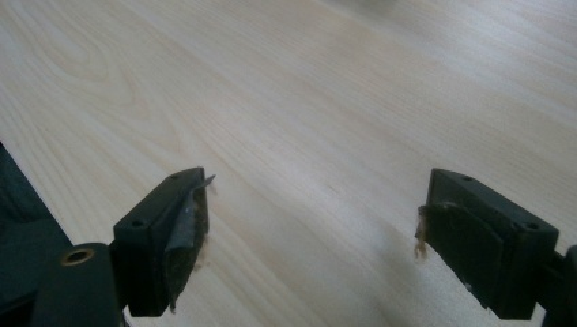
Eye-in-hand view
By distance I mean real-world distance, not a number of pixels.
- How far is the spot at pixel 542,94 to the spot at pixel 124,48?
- 0.239 m.
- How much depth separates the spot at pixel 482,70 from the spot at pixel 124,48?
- 0.027 m.
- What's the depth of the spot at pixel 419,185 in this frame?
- 0.133 m.
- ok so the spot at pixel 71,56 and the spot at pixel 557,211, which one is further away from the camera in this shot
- The spot at pixel 71,56.
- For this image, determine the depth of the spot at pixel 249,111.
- 0.158 m.
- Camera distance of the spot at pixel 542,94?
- 0.150 m.
